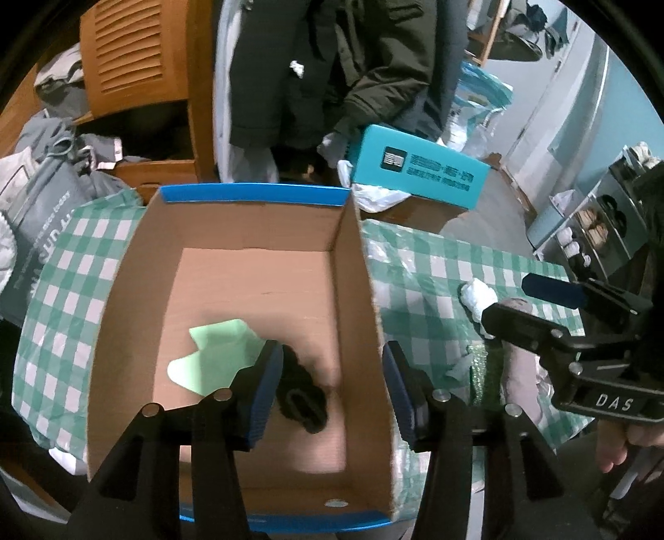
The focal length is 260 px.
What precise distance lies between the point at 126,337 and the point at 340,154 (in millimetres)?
582

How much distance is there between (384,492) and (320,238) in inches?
11.24

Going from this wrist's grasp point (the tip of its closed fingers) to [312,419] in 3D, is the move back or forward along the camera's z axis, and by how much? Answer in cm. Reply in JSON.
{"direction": "forward", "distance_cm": 8.1}

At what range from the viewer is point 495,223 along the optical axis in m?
1.140

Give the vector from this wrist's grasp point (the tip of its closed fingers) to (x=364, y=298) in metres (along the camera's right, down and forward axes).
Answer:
(0.029, -0.019, 0.081)

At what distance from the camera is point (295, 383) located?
0.712 feet

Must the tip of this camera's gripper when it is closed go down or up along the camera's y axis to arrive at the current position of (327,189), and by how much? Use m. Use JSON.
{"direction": "up", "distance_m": 0.130}

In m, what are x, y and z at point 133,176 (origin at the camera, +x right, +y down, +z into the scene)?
(-0.676, -0.355, 0.620)

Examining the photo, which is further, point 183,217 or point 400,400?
point 183,217

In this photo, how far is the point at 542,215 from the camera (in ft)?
3.368

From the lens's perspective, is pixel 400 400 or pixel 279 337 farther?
pixel 279 337

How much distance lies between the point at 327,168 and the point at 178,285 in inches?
22.28

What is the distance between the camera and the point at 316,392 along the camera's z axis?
0.708 feet

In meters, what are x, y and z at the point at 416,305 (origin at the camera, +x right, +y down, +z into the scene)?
(0.119, 0.034, 0.335)

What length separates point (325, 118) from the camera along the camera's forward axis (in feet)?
1.673

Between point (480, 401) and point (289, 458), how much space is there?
0.838 ft

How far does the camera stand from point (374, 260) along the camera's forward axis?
341mm

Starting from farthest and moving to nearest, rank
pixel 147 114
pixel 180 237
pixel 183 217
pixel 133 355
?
pixel 147 114 → pixel 180 237 → pixel 183 217 → pixel 133 355

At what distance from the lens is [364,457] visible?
0.177m

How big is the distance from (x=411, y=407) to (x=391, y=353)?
0.033 m

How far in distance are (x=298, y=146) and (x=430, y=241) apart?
0.365 metres

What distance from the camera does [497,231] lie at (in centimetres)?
111.1

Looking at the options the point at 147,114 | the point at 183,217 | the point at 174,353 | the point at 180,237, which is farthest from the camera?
the point at 147,114

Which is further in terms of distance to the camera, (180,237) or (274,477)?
(180,237)

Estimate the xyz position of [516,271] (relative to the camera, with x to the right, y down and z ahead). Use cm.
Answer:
(37.5, -1.7, 41.5)

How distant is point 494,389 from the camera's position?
0.284 meters

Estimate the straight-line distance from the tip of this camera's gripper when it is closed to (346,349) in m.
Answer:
0.133
